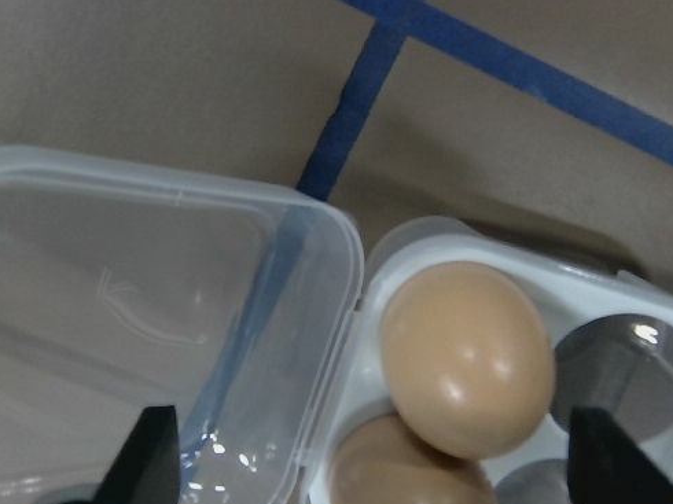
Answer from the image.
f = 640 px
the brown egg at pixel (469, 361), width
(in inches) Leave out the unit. 1.5
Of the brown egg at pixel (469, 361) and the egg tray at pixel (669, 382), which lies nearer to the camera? brown egg
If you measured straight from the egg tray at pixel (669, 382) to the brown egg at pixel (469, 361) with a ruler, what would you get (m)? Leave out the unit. 0.080
